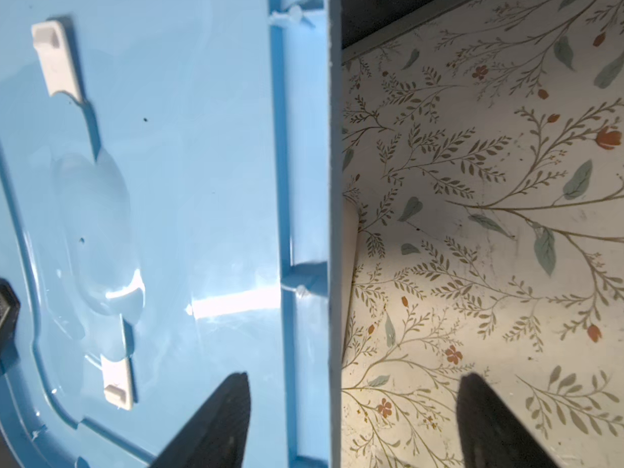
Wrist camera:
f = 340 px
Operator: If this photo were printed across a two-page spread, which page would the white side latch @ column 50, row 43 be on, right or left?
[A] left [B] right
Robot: A
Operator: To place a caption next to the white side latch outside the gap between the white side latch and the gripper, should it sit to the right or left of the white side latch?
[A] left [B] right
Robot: A
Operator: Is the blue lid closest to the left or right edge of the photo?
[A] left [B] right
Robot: A
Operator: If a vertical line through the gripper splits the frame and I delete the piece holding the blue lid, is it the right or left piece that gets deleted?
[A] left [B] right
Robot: A
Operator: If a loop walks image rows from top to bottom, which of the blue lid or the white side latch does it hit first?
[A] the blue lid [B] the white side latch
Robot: B
